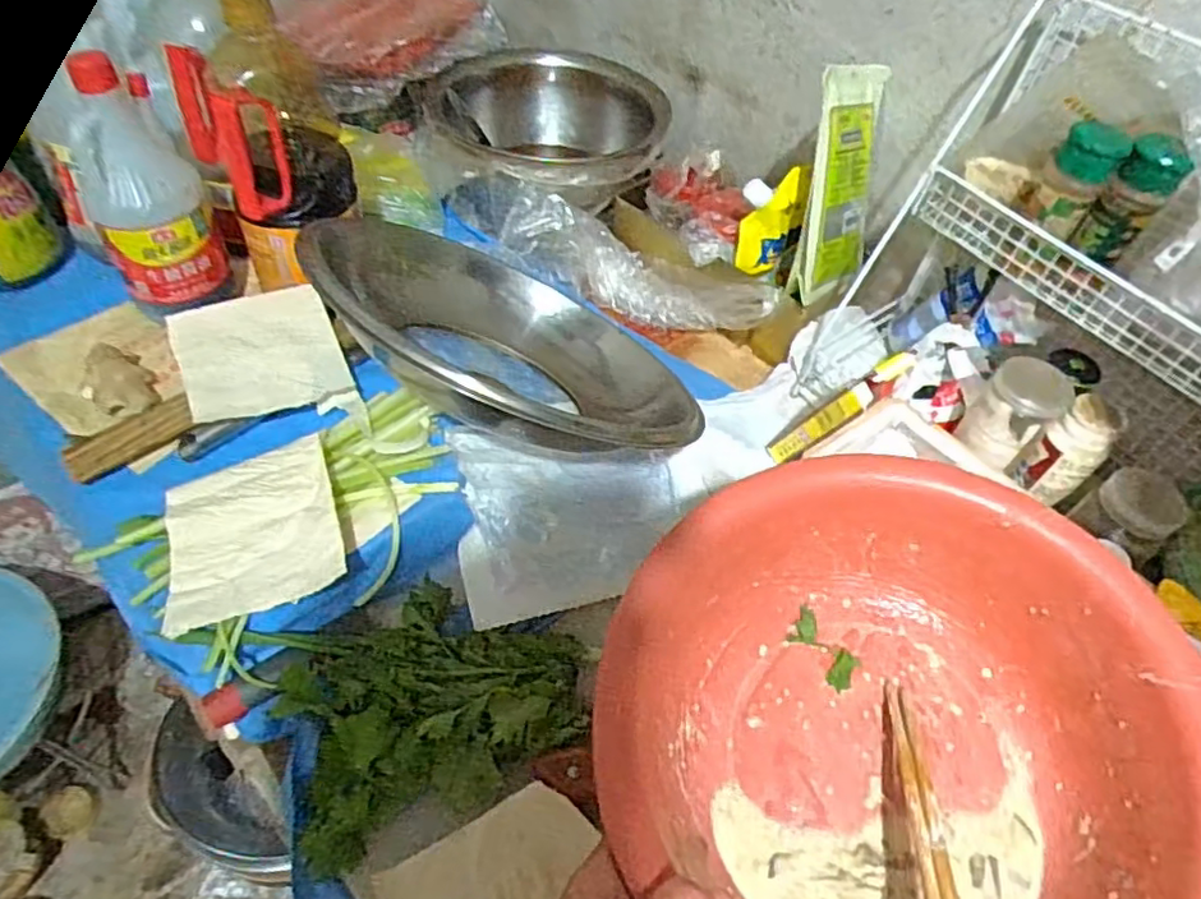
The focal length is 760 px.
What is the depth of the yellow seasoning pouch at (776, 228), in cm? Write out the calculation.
Edge pixels: (800, 166), (744, 273)
Actual size ≈ 11.5 cm
Apparent size = √((800 - 744)² + (273 - 166)²) = 121 px
Distance from the camera = focal length × actual size / apparent size = 760 × 11.5 / 121 = 72.2 cm
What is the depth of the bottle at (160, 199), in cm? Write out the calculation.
Edge pixels: (89, 50), (184, 310)
Actual size ≈ 21.7 cm
Apparent size = √((184 - 89)² + (310 - 50)²) = 277 px
Distance from the camera = focal length × actual size / apparent size = 760 × 21.7 / 277 = 59.5 cm
